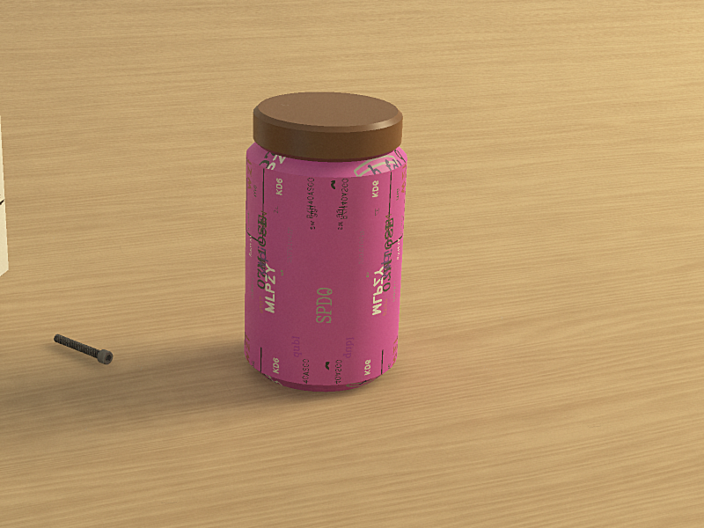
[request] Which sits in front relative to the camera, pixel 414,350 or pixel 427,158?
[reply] pixel 414,350
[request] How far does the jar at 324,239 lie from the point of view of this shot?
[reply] 0.566 meters
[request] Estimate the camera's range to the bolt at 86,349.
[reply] 0.619 meters
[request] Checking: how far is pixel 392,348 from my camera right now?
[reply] 0.605 meters
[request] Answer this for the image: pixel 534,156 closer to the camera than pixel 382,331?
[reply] no
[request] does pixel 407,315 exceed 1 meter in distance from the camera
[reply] no
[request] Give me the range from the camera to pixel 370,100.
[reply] 0.597 meters
